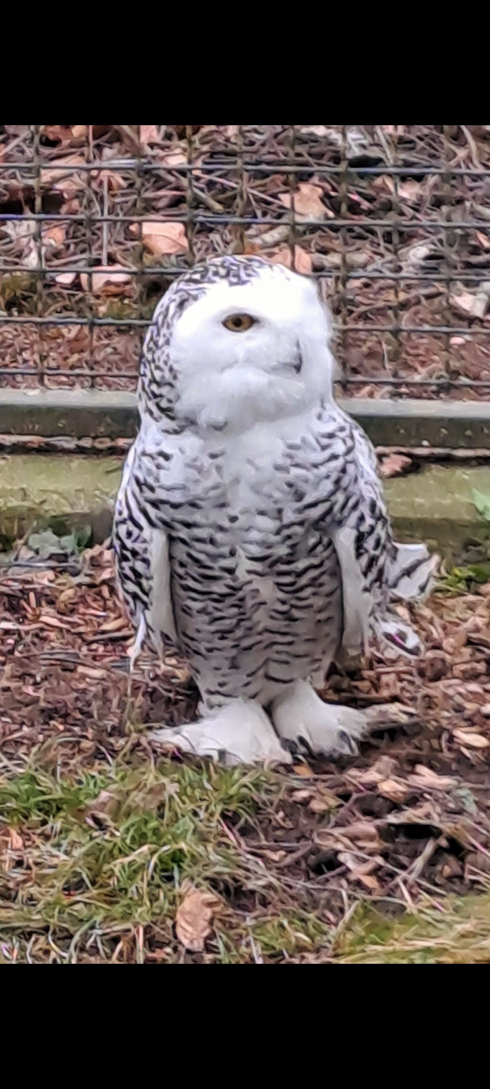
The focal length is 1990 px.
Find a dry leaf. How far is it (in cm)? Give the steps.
Position in the image: (195, 917)
Edge pixels: (192, 951), (197, 889)
Apparent size = √((197 − 192)² + (951 − 889)²) = 62 px
Actual size ≈ 6.0 cm
Distance = focal length × actual size ÷ apparent size = 1990 × 6.0 ÷ 62 = 192.6 cm
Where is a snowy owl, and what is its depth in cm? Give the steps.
Position in the image: (257, 517)
Edge pixels: (227, 256), (283, 761)
Apparent size = √((283 − 227)² + (761 − 256)²) = 508 px
Actual size ≈ 49.3 cm
Distance = focal length × actual size ÷ apparent size = 1990 × 49.3 ÷ 508 = 193.1 cm
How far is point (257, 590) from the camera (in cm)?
195.0
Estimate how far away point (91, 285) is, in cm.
256.5
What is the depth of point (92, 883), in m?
1.94
